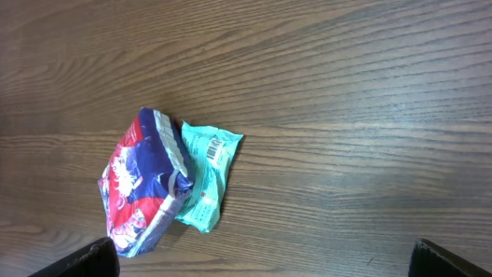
Query: Distance between end-effector fingertips and the packet near (147, 177) (centimetres)?
Result: 25.8
Query: Which way must you shift to be aligned with the green pouch near (210, 142): left or right?
Result: left
Query: How much farther forward along the gripper's axis is the green pouch near (210, 142) than the fingertips (centimetres)?
Result: 25.7
